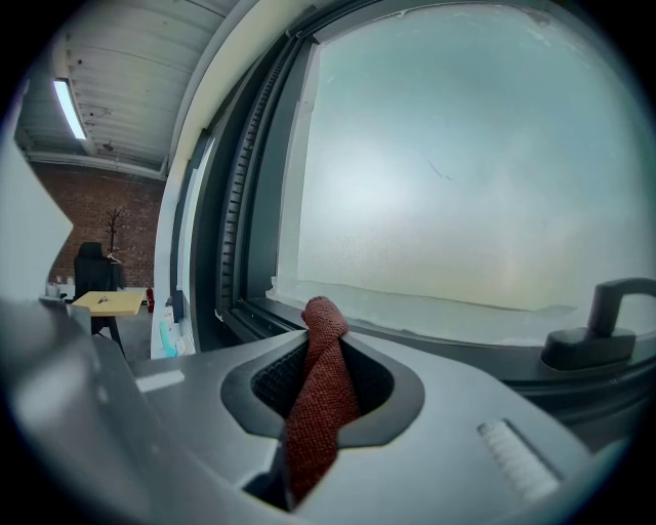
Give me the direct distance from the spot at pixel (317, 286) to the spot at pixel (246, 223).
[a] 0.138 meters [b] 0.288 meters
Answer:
a
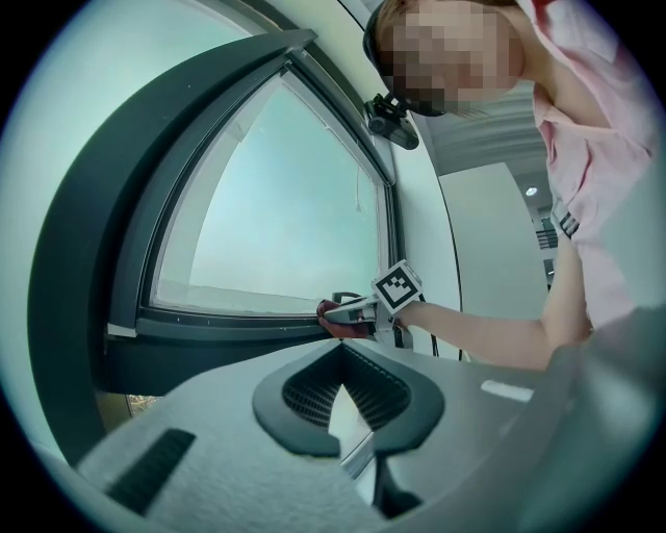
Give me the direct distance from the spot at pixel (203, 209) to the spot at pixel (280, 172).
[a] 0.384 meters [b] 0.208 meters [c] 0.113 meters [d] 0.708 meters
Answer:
b
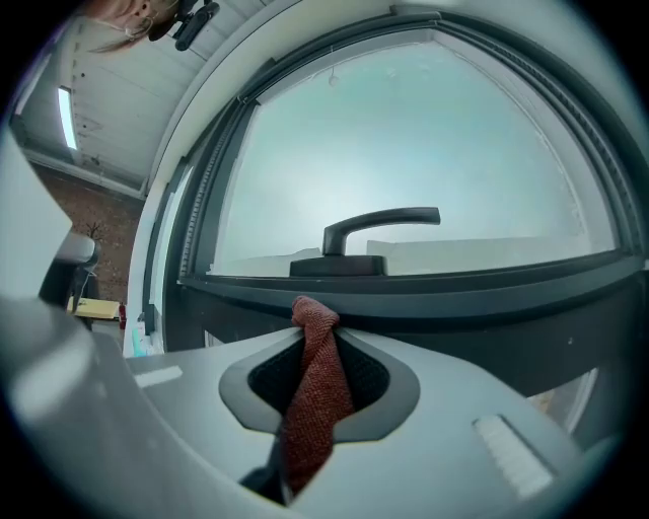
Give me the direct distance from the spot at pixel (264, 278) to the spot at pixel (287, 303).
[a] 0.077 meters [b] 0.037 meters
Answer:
a
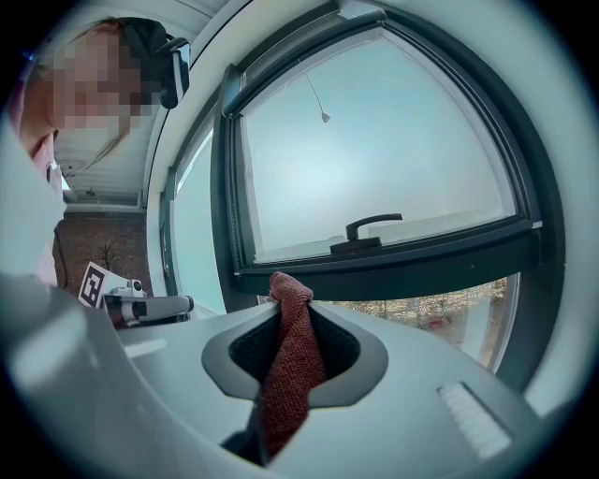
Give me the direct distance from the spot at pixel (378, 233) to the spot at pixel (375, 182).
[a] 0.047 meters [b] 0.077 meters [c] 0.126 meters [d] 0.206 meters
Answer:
c
